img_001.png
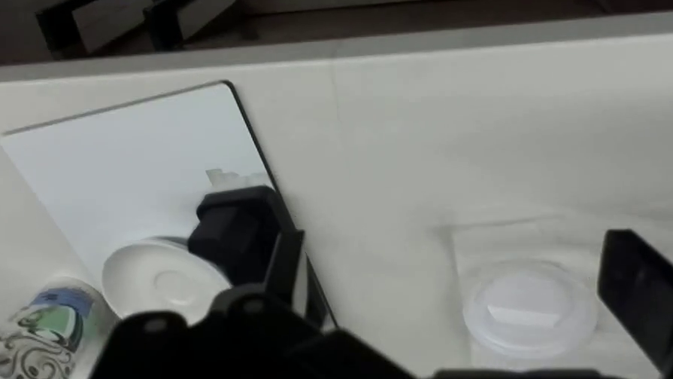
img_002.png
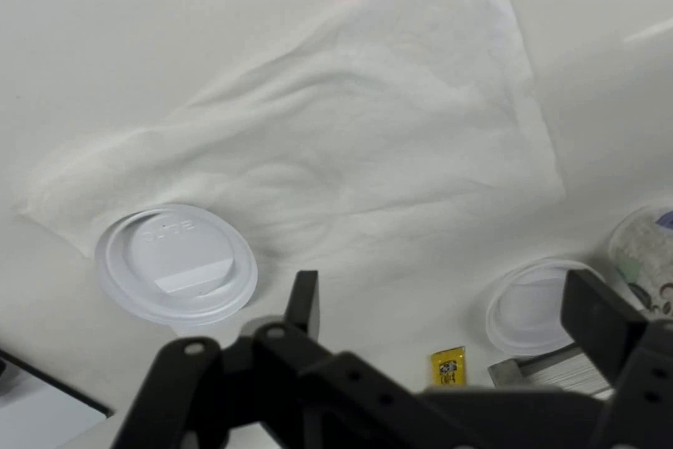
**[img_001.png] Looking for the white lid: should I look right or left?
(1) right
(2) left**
(1)

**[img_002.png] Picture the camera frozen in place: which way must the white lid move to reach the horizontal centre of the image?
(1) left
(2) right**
(2)

